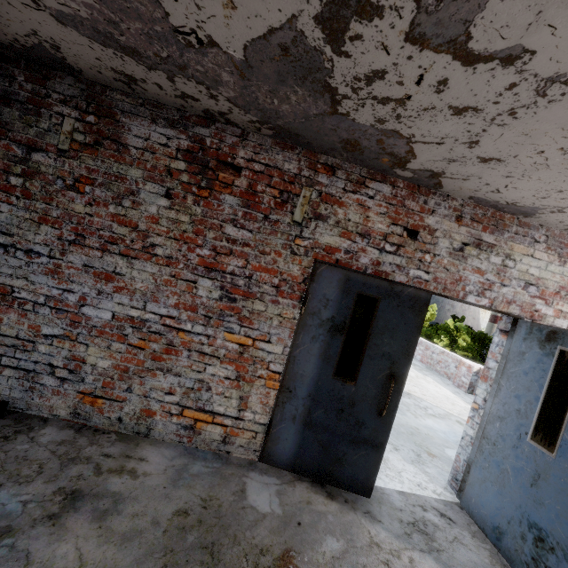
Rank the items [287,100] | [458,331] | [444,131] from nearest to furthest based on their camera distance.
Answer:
[444,131] → [287,100] → [458,331]

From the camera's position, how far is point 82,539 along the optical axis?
1827 millimetres

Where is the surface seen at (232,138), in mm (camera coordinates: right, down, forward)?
(-489, -1391, 2723)

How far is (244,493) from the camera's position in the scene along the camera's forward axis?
252cm

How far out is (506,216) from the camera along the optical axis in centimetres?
299

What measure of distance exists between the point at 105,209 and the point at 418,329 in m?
3.23

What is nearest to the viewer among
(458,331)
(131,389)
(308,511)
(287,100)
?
(287,100)

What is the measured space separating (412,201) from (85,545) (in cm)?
375

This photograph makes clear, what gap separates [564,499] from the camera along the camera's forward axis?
7.50 feet

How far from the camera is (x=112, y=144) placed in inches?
104

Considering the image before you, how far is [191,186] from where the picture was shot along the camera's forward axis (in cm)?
273

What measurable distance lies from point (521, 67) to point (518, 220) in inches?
87.2

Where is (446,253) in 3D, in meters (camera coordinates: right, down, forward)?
(1.71, -0.32, 2.97)

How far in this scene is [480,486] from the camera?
9.83 feet

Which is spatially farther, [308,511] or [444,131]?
[308,511]

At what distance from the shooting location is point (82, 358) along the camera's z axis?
109 inches

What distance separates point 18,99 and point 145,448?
3411 millimetres

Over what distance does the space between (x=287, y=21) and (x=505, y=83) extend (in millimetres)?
1134

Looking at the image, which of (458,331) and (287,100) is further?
(458,331)

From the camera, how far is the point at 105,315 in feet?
9.04

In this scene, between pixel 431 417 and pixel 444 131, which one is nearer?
pixel 444 131

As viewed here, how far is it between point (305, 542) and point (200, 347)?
1.83 m

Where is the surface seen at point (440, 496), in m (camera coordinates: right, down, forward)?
(1.78, 2.41, 3.23)
